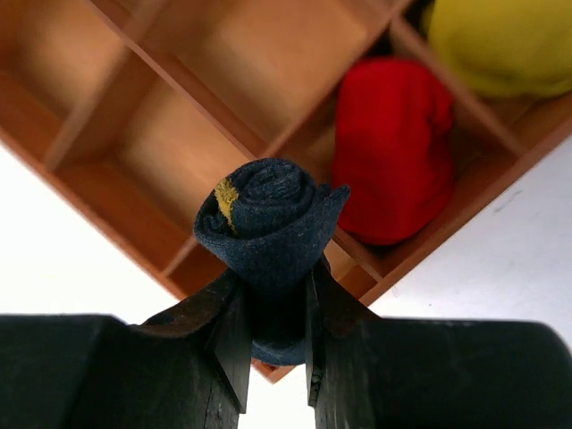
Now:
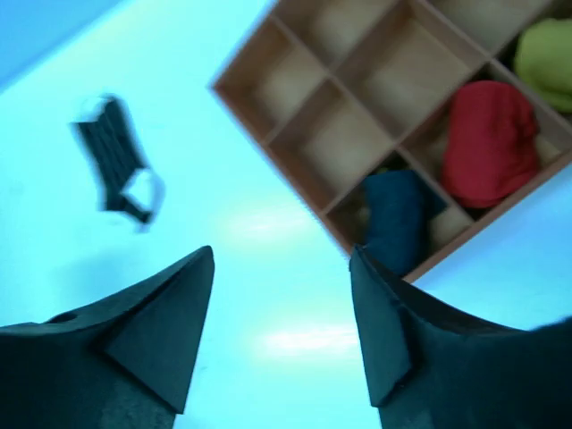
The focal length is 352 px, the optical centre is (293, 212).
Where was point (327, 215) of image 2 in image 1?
[170, 278]
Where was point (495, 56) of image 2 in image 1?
[399, 12]
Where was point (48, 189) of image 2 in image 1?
out of view
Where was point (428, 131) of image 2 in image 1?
[308, 124]
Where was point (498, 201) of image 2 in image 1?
[410, 234]
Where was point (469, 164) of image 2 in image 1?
[371, 188]
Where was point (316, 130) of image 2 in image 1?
[140, 125]
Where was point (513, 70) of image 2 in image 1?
[422, 31]
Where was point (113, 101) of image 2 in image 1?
out of view
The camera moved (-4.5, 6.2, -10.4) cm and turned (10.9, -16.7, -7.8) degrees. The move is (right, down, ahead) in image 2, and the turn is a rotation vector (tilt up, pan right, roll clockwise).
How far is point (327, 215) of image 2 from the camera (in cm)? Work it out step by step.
Match in image 1: (170, 278)
Lens distortion: small
With the camera's turn undone = (170, 278) rotated by (-10.9, 16.7, 7.8) degrees = (262, 334)
Parallax in y = 334 − 215 = 119 px
Pixels from centre = 334 − 212 = 122 px
Depth = (focal length × move down − pixels from centre × move ahead) ÷ parallax = (352 × 6.2 − 122 × (-10.4)) ÷ 119 = (2182.4 − (-1268.8)) ÷ 119 = 3451.2 ÷ 119 = 29.0 cm
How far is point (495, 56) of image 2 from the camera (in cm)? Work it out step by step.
Match in image 1: (399, 12)
Lens distortion: small
With the camera's turn undone = (399, 12) rotated by (-10.9, 16.7, 7.8) degrees = (535, 94)
Parallax in x = 535 − 495 = 40 px
Pixels from centre = 535 − 293 = 242 px
Depth = (focal length × move right − pixels from centre × move ahead) ÷ parallax = (352 × (-4.5) − 242 × (-10.4)) ÷ 40 = (-1584 − (-2516.8)) ÷ 40 = 932.8 ÷ 40 = 23.3 cm
